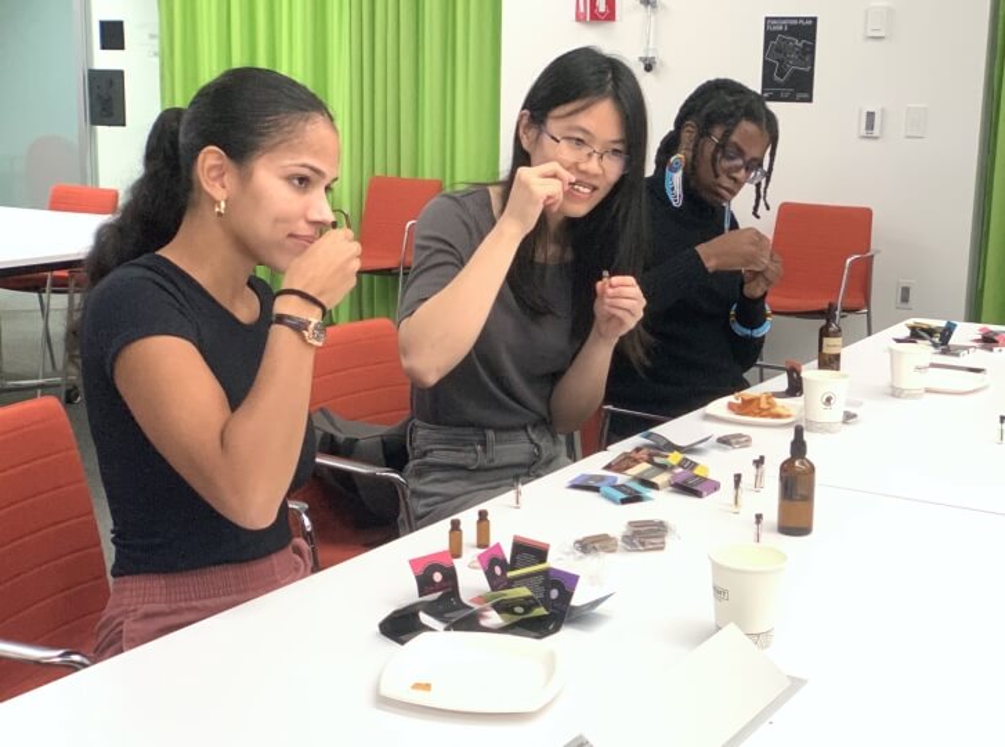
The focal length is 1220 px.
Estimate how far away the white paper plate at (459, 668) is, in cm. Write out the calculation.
Edge pixels: (381, 672), (563, 672)
True span ~ 18.5 cm
Apparent span = 563 - 381 = 182 px
Distance = focal length * true span / apparent span = 1220 * 18.5 / 182 = 124.0 cm
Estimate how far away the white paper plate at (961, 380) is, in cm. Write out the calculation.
Edge pixels: (926, 380), (988, 385)
True span ~ 13.6 cm
Apparent span = sqrt((988 - 926)**2 + (385 - 380)**2) = 62 px
Distance = focal length * true span / apparent span = 1220 * 13.6 / 62 = 267.6 cm
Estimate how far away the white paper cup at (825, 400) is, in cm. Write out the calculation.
Edge pixels: (825, 370), (825, 432)
True span ~ 11.4 cm
Apparent span = 432 - 370 = 62 px
Distance = focal length * true span / apparent span = 1220 * 11.4 / 62 = 224.3 cm
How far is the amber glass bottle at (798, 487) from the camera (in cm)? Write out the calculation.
Edge pixels: (799, 424), (795, 536)
True span ~ 15.6 cm
Apparent span = sqrt((799 - 795)**2 + (536 - 424)**2) = 112 px
Distance = focal length * true span / apparent span = 1220 * 15.6 / 112 = 169.9 cm
